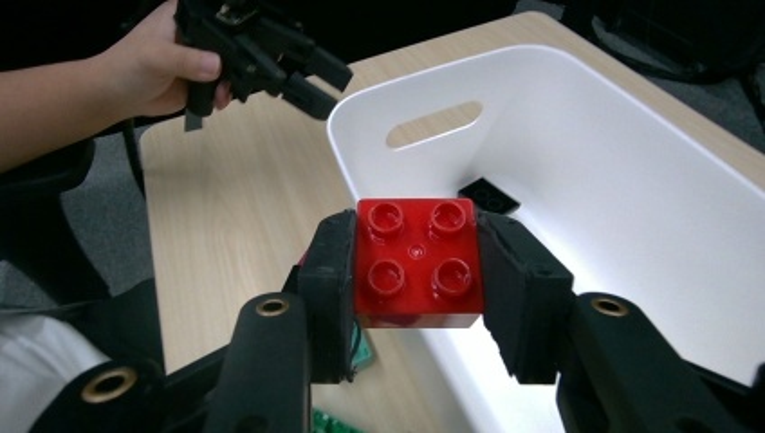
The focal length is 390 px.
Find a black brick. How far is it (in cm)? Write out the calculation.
Position in the image: (486, 195)
Edge pixels: (469, 185), (510, 212)
Size in pixels = sqrt((510 - 469)**2 + (212 - 185)**2) = 49 px
Actual size ~ 4.4 cm
Distance from the camera = focal length * actual size / size in pixels = 390 * 4.4 / 49 = 35.0 cm
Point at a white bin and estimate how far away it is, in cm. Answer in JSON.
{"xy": [578, 163], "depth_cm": 29.4}
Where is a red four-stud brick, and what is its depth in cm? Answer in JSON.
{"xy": [415, 262], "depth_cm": 10.5}
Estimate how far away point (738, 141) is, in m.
0.410
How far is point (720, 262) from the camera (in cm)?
22.2
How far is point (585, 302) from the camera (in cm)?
7.0
